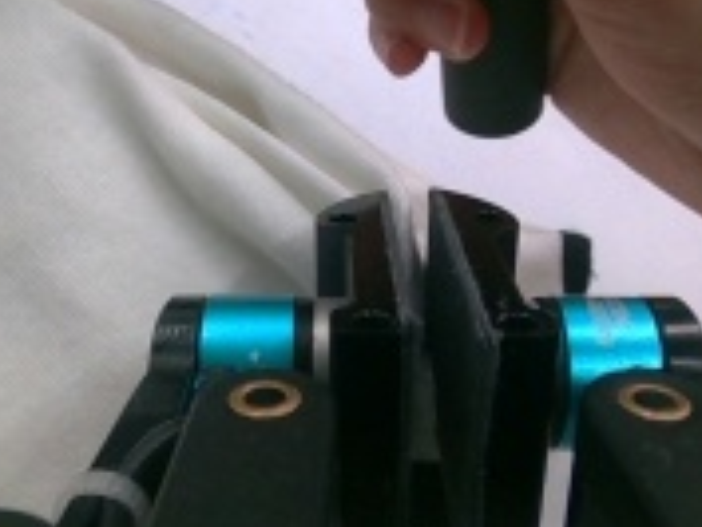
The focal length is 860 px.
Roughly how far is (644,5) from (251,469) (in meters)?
0.11

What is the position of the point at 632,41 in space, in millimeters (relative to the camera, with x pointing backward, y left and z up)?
(-147, -48, 38)

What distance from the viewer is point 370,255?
3.84 inches

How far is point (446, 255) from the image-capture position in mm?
100

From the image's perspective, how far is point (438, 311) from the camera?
103 mm

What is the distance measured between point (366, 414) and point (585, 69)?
122mm

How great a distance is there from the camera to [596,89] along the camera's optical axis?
18.4 centimetres

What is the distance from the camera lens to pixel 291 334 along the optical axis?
0.289ft

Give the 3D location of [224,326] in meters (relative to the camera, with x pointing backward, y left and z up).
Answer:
(-0.089, 0.013, -0.007)

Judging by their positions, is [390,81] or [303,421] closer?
[303,421]

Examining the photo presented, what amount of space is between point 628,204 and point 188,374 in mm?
283

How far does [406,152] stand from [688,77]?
163mm

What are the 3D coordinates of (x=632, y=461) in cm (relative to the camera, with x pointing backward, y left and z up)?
(-6.7, -2.2, -1.5)

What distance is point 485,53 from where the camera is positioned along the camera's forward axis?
18.2cm

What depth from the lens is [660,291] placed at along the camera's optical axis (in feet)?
1.02

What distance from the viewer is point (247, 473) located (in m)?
0.07

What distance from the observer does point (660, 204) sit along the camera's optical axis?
0.35 metres

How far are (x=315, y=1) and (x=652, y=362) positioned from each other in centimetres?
28.2

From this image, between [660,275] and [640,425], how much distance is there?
263 mm
